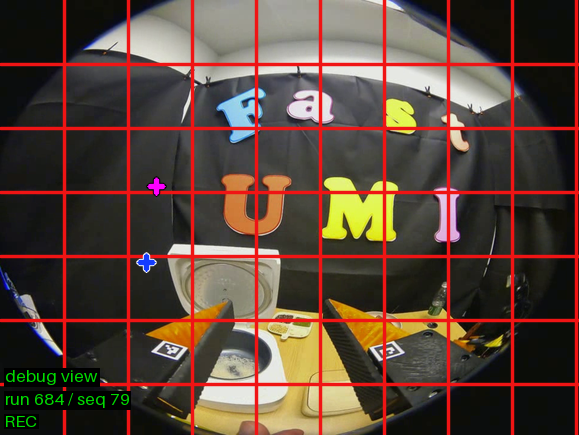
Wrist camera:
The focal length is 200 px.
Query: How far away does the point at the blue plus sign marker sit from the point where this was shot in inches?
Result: 25.0
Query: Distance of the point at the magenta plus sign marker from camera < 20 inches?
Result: no
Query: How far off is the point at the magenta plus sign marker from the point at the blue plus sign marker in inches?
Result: 14.7
